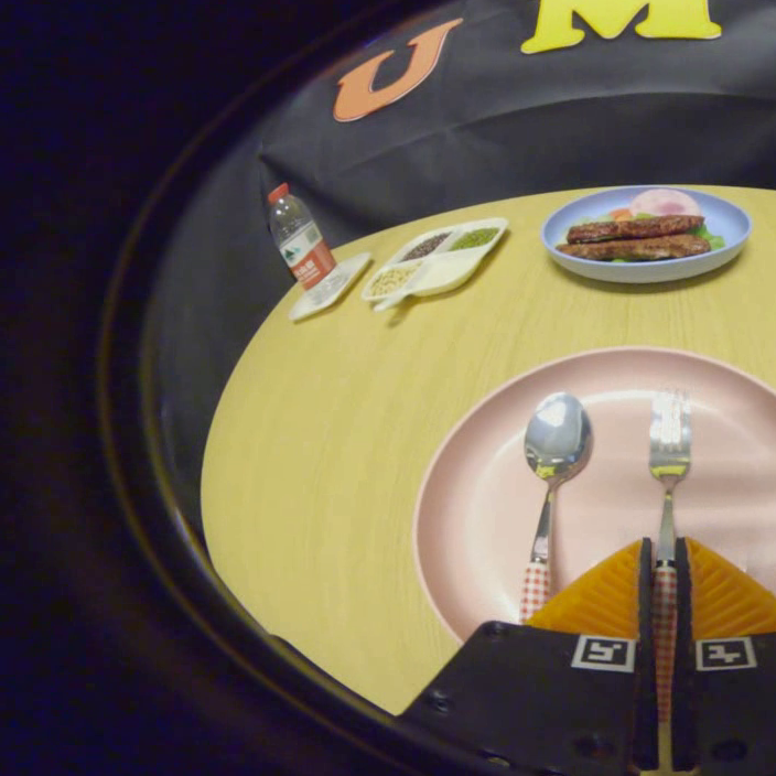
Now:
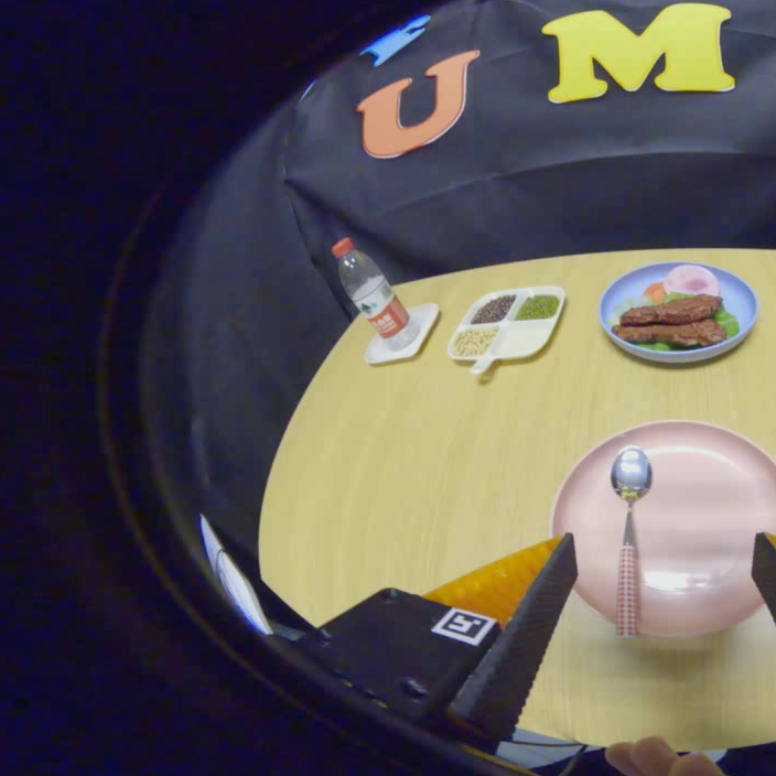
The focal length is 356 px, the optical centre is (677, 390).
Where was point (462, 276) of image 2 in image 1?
[407, 226]
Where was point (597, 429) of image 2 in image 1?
[521, 364]
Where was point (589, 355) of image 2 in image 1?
[523, 281]
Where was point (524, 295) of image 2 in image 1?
[461, 231]
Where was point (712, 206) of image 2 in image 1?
[692, 147]
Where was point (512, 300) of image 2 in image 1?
[446, 236]
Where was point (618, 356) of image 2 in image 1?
[562, 280]
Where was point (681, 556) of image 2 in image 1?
hidden
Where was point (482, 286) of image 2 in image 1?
[421, 229]
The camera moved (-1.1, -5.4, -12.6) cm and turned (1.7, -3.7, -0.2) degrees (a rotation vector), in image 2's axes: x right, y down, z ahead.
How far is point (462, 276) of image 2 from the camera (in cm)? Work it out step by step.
Same point in image 1: (407, 226)
Lens distortion: too large to triangulate
Estimated depth ≈ 57.1 cm
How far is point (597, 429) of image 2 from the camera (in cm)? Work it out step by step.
Same point in image 1: (521, 364)
Lens distortion: too large to triangulate
Estimated depth ≈ 35.0 cm
